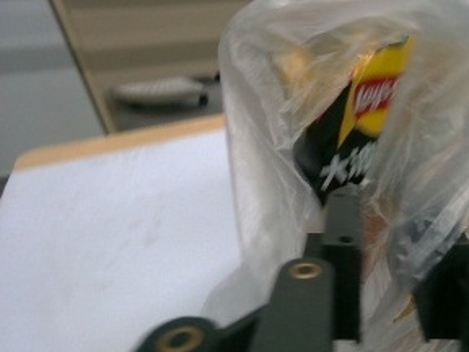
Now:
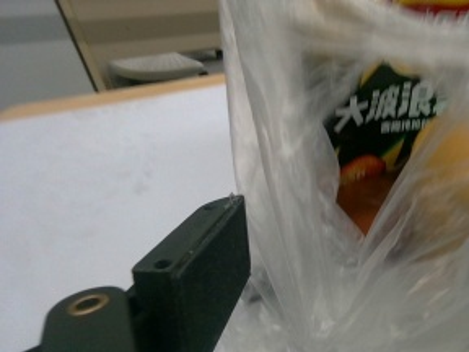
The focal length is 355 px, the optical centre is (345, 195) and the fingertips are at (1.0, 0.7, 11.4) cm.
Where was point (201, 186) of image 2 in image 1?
[205, 235]
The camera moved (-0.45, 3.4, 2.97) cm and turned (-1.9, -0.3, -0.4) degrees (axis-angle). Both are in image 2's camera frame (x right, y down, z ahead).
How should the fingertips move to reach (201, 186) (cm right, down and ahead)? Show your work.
In image 1: (205, 235)
Lens distortion: small
Corrected for the turn = (205, 235) rotated by (1.9, 0.3, 0.4) degrees = (207, 222)
Disparity in y = 222 - 186 = 36 px
Pixels from centre = 222 - 195 = 27 px
Depth = (focal length * move down - pixels from centre * move ahead) / disparity = (355 * 3.4 - 27 * 2.97) / 36 = (1207 - 80.19) / 36 = 1126.81 / 36 = 31.3 cm
Right of the camera ≈ -12.9 cm
Down from the camera ≈ -0.8 cm
Offset = (right, down, depth) - fingertips = (-12.9, -0.8, 31.3) - (1.0, 0.7, 11.4) = (-13.9, -1.5, 19.9) cm
Between the fingers? no
